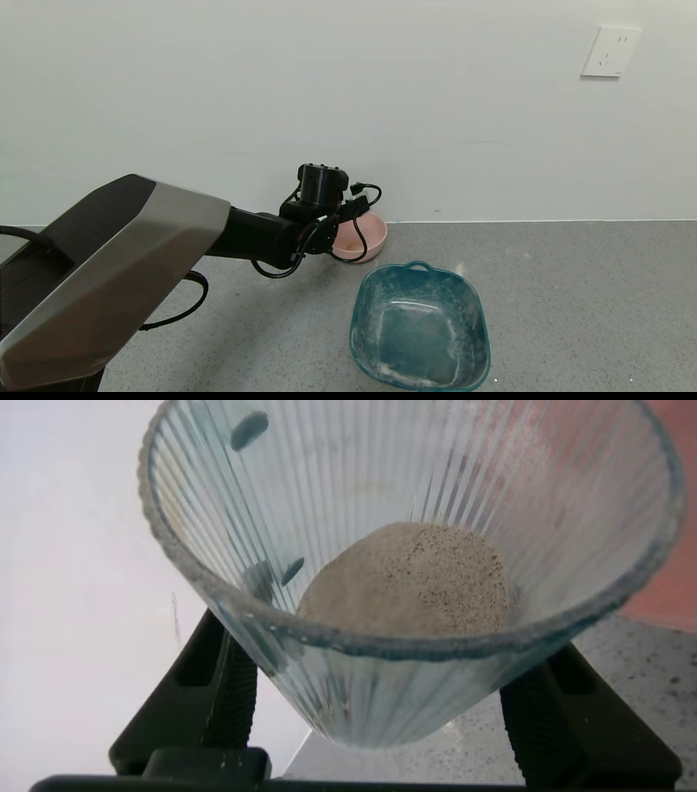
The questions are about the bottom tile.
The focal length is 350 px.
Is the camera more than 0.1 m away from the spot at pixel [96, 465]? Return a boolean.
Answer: True
